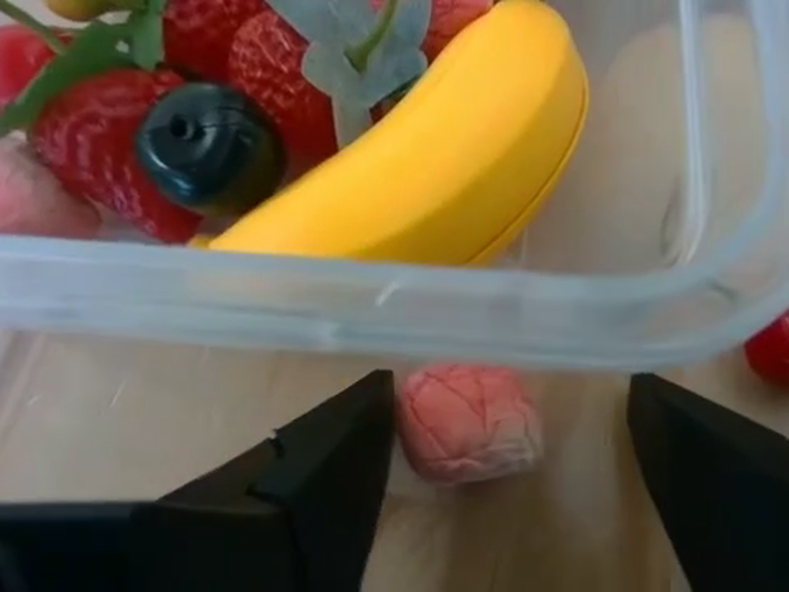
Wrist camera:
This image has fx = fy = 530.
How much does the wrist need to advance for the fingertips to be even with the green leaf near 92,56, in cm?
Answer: 2.2 cm
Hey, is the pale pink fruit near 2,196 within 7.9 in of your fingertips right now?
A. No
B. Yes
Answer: B
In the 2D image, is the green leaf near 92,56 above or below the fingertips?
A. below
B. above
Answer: B
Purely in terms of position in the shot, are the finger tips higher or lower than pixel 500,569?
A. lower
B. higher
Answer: B
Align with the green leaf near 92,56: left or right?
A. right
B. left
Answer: B
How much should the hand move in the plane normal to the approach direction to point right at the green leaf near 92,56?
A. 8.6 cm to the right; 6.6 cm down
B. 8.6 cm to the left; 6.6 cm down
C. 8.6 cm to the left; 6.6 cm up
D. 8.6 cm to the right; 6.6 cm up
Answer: C
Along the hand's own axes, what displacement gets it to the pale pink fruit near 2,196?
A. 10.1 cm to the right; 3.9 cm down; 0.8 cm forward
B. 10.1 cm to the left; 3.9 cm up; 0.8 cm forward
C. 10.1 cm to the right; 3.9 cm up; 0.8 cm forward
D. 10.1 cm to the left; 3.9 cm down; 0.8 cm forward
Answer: B
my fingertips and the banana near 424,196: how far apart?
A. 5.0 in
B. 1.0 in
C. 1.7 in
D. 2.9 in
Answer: C
